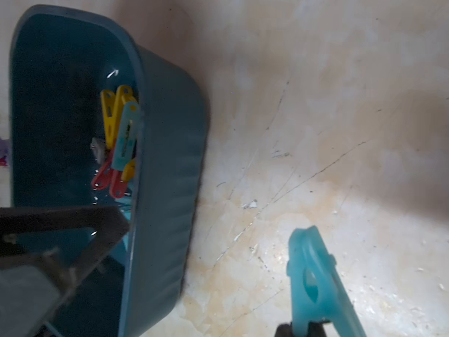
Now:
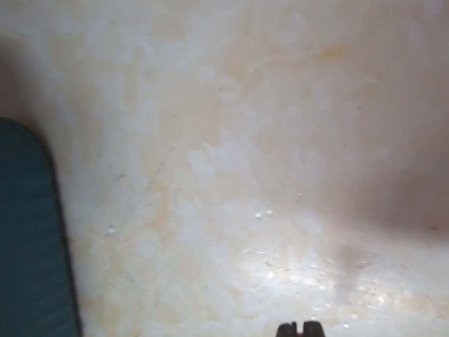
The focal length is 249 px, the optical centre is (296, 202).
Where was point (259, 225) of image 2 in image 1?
[446, 248]
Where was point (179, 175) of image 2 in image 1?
[360, 172]
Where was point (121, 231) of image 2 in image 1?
[265, 208]
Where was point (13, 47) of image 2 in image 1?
out of view
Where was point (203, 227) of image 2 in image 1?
[371, 231]
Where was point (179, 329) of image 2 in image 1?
hidden
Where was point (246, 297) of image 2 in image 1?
[398, 314]
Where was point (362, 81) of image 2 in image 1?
out of view
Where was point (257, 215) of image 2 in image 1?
[447, 237]
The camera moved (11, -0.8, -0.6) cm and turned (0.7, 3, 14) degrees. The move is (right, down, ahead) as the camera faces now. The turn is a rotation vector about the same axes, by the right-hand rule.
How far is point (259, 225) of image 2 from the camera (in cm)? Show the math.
Same point in image 1: (446, 248)
Lens distortion: small
Corrected for the turn = (446, 248) rotated by (-0.7, -3, -14) degrees = (436, 215)
Disparity in x = 436 - 259 = 177 px
Pixels from centre = 436 - 296 = 140 px
Depth = (focal length * move right - pixels from centre * move ahead) / disparity = (249 * 11 - 140 * (-0.6)) / 177 = (2739 - (-84)) / 177 = 2823 / 177 = 15.9 cm
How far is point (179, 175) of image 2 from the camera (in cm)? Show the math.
Same point in image 1: (360, 172)
Lens distortion: small
Corrected for the turn = (360, 172) rotated by (-0.7, -3, -14) degrees = (338, 163)
Disparity in x = 338 - 179 = 159 px
Pixels from centre = 338 - 296 = 42 px
Depth = (focal length * move right - pixels from centre * move ahead) / disparity = (249 * 11 - 42 * (-0.6)) / 159 = (2739 - (-25.2)) / 159 = 2764.2 / 159 = 17.4 cm
